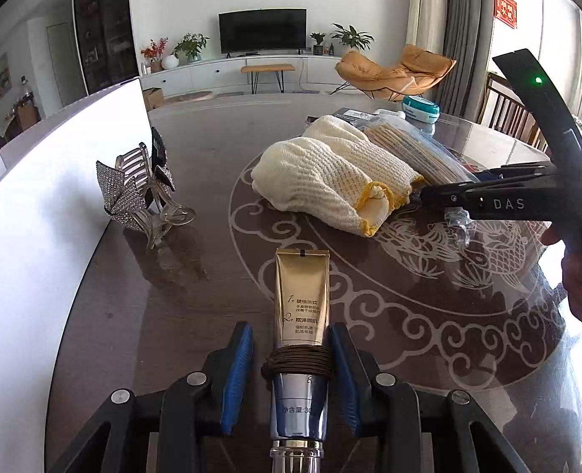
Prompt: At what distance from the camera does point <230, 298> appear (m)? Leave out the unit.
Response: 0.133

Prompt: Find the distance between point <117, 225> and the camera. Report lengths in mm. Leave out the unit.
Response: 177

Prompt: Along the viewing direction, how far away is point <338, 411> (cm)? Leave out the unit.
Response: 9.1

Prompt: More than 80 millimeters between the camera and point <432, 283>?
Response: Yes.

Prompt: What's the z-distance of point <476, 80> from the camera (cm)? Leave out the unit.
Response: 158.3

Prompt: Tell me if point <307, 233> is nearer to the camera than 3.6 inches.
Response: No.

